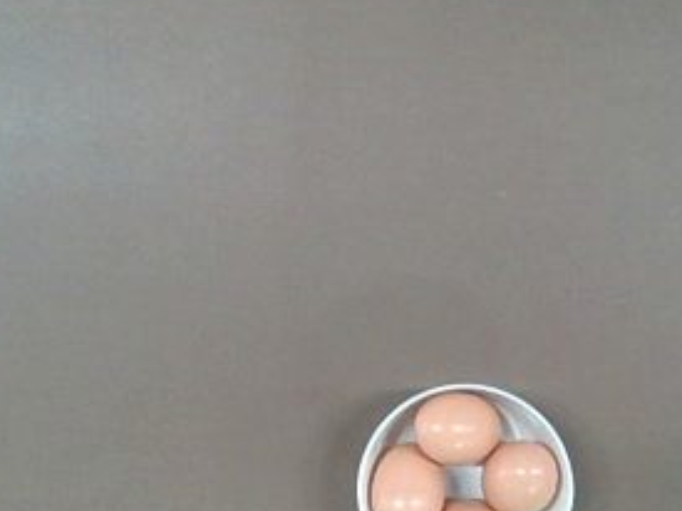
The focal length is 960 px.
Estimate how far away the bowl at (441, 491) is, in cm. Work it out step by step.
True size ≈ 12.0 cm
Endpoints: (358, 491), (574, 491)
Size in pixels = 574 - 358 = 216 px
Distance = focal length * true size / size in pixels = 960 * 12.0 / 216 = 53.3 cm
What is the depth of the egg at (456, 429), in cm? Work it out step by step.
True size ≈ 4.9 cm
Endpoints: (415, 429), (502, 429)
Size in pixels = 502 - 415 = 87 px
Distance = focal length * true size / size in pixels = 960 * 4.9 / 87 = 54.1 cm
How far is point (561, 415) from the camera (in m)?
0.568
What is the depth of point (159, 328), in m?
0.574
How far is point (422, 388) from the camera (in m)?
0.570
